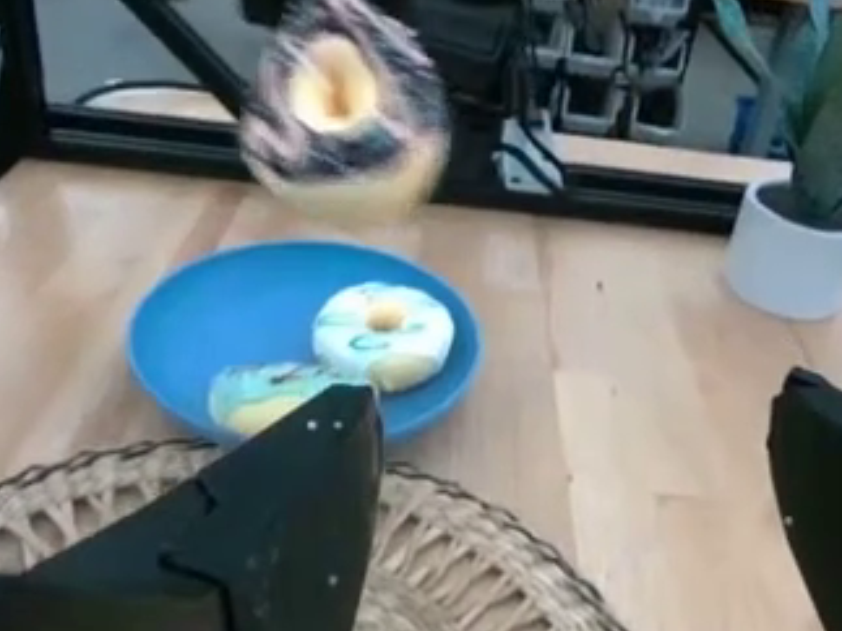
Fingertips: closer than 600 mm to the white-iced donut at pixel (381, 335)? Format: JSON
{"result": true}
